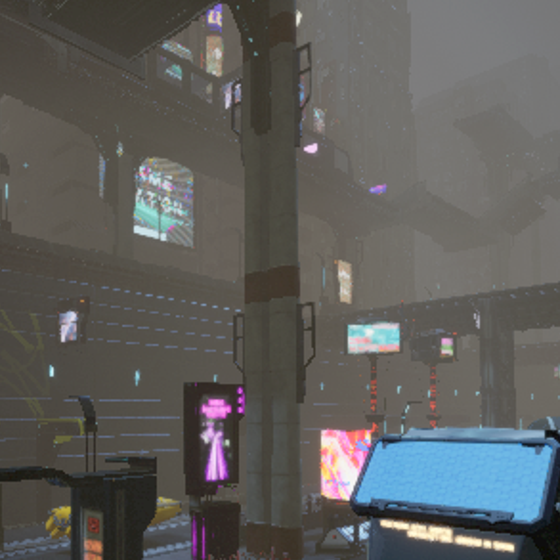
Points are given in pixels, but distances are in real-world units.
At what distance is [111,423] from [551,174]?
5871 cm

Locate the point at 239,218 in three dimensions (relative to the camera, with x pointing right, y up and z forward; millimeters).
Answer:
(-4077, 5221, 58646)

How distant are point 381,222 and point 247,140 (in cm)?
3900

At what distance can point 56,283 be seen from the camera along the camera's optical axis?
2975 cm

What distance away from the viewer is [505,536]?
740 centimetres

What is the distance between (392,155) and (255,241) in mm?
65302

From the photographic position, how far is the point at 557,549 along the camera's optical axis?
743cm

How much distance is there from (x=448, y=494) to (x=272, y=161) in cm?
1674

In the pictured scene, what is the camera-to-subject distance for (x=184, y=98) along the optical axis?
1584 inches

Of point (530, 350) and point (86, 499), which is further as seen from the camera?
point (530, 350)

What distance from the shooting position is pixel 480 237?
79.2m

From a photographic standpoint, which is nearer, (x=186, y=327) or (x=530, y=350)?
(x=186, y=327)

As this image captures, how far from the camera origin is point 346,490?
1575 inches

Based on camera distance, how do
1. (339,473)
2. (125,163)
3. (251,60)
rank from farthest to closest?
(339,473) > (125,163) > (251,60)

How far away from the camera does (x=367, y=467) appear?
29.3 ft

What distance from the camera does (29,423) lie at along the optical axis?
2712cm

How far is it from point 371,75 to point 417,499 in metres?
78.8

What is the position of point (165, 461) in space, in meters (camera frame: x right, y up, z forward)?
(-6.61, -10.42, 33.22)

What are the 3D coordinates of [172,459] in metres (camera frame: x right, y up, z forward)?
(-6.24, -10.44, 33.68)

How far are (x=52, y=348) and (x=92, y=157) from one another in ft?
70.3

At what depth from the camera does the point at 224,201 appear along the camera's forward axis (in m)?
60.0

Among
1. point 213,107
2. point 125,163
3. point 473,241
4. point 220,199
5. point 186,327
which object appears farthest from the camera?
point 473,241
